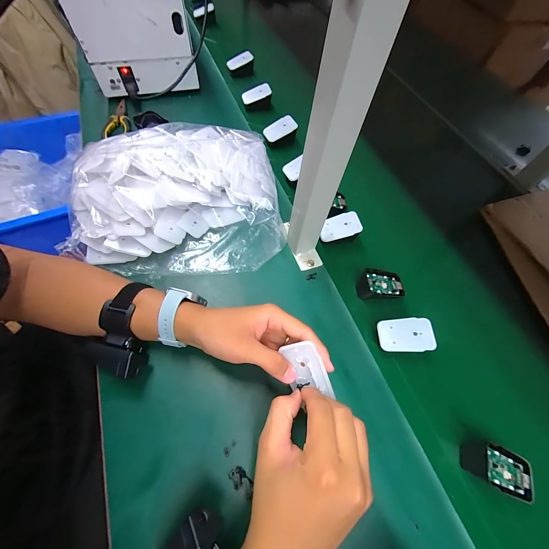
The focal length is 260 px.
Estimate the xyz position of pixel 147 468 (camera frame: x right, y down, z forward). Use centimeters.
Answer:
(-14.1, 21.5, 28.3)

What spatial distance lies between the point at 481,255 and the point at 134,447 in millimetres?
631

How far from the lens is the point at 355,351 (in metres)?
0.352

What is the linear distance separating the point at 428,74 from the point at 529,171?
915 mm

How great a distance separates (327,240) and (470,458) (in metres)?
0.335

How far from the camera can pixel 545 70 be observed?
1165 millimetres

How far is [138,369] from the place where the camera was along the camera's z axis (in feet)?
0.984

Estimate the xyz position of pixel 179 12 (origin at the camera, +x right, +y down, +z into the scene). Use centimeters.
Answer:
(-19.4, -53.6, 52.1)

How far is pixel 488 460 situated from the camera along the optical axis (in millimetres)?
286

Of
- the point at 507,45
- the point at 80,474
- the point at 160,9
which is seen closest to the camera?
the point at 80,474

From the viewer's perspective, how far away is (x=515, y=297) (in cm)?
44.4

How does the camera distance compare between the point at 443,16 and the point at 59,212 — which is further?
the point at 443,16

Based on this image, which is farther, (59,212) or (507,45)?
(507,45)

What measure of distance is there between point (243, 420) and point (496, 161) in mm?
757

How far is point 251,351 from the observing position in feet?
0.803

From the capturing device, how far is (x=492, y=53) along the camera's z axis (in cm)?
102.6

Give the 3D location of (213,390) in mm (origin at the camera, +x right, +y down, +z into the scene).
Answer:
(-79, 150, 330)

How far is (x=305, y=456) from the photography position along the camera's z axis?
188 millimetres

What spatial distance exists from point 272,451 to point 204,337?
0.120 metres

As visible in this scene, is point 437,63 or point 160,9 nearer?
point 160,9

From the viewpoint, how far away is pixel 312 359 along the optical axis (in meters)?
0.251

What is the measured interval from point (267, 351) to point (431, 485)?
0.251 metres

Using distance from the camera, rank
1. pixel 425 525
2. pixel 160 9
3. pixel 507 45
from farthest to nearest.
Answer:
1. pixel 507 45
2. pixel 160 9
3. pixel 425 525
